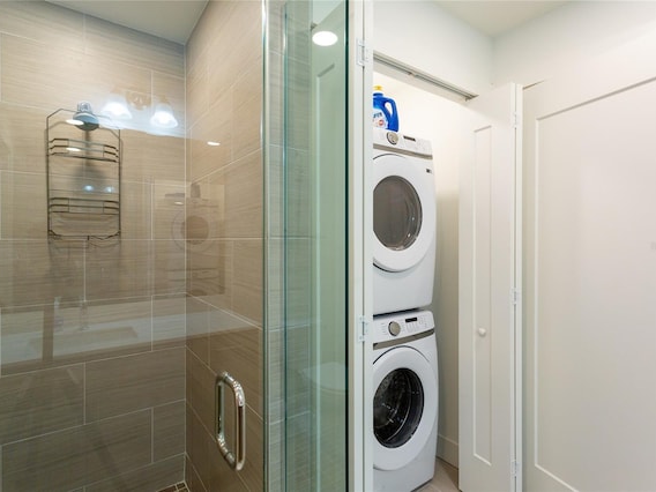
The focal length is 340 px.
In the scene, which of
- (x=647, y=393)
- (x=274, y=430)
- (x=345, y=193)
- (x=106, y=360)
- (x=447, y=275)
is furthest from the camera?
(x=447, y=275)

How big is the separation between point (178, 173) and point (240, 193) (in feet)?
2.17

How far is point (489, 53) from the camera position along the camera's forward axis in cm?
175

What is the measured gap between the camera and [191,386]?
158 centimetres

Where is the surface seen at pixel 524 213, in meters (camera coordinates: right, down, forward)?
(0.88, -0.15, 1.52)

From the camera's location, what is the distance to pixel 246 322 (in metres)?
1.09

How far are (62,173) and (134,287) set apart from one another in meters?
0.54

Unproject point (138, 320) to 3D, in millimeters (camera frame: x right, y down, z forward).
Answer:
(-872, 341, 1526)

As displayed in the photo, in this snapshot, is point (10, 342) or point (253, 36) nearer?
point (253, 36)

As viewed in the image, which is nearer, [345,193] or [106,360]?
[345,193]

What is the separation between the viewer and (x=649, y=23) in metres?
1.26

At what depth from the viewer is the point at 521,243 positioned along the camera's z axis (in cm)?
149

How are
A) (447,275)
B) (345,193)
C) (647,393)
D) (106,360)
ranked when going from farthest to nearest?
(447,275) > (106,360) > (647,393) > (345,193)

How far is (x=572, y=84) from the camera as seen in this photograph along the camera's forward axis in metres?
1.36

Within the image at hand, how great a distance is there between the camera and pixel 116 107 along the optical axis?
4.77 ft

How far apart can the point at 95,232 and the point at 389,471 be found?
1.65m

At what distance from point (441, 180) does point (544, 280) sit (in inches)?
31.2

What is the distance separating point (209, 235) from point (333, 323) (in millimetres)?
841

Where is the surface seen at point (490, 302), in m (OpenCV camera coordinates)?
(0.73, 0.25, 1.53)

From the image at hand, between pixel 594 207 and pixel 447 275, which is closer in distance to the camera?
pixel 594 207

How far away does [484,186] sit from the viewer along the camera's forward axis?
156 cm

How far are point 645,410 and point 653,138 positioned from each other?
3.03ft

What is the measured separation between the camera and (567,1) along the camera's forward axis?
1468 millimetres
